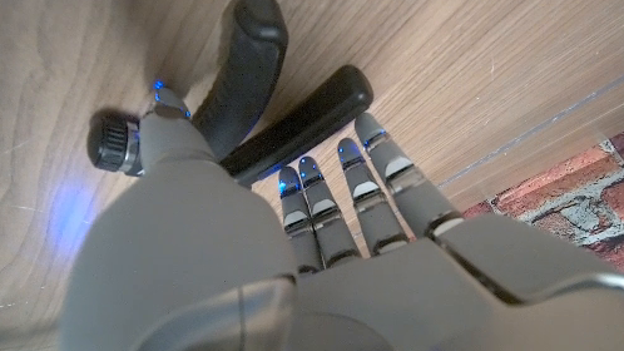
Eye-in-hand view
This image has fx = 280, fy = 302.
> 0.35 m — is the spot at pixel (619, 0) closer than that to the camera?
Yes
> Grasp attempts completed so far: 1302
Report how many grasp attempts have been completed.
So far, 1302 grasp attempts have been completed.
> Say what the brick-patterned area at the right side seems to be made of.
It looks like red brick with grey mortar, though it may be a printed imitation.
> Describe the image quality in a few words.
Slightly soft and grainy, with blue glare
> Can you tell how far the spot at pixel (506, 1) is from the camera (m)?
0.155 m
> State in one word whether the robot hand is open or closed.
Open
> How far does the camera sit from the knurled knob located at (110, 141) (m)?
0.124 m
